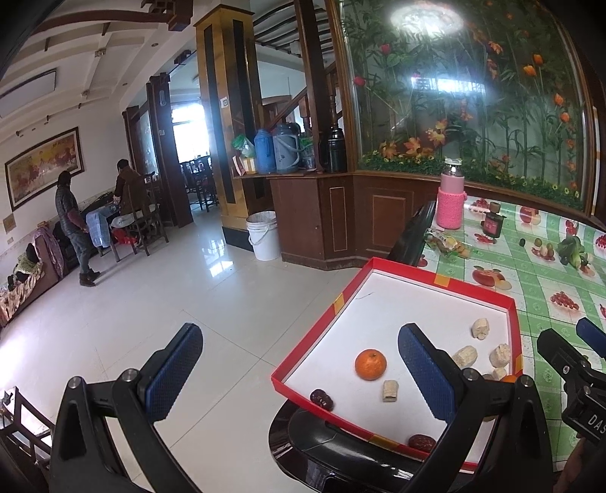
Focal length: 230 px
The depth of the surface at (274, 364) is 109 cm.
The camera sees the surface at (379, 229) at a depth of 155 cm.
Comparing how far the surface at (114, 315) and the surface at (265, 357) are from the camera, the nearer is the surface at (265, 357).
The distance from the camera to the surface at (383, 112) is 123 cm.
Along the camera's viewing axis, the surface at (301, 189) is 156 cm out.
